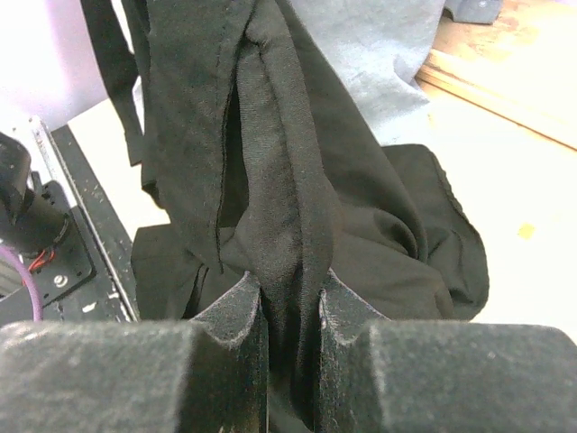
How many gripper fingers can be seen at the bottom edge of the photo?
Two gripper fingers can be seen.
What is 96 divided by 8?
12
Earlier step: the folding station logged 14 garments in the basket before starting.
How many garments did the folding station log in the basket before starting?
14 garments
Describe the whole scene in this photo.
A gripper is holding a bunched-up piece of black fabric above a pale surface. A light grey cloth lies behind it, and some dark mechanical equipment with a purple cable is visible on the left.
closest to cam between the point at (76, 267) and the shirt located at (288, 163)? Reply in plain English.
Going with the shirt located at (288, 163).
